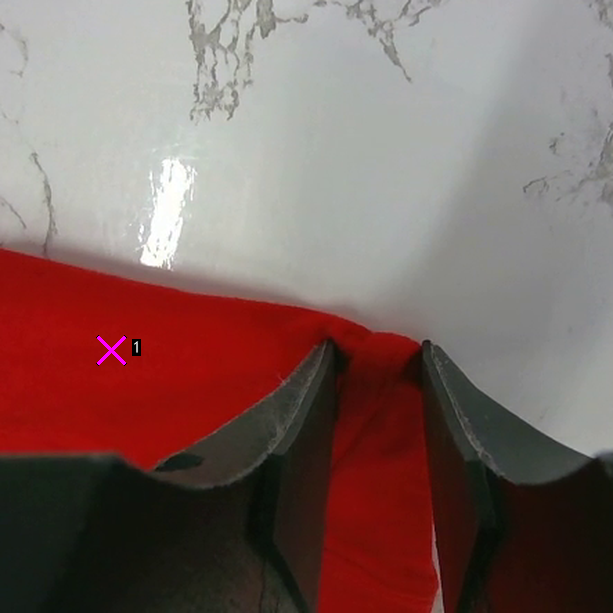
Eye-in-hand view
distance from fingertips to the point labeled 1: 0.074 metres
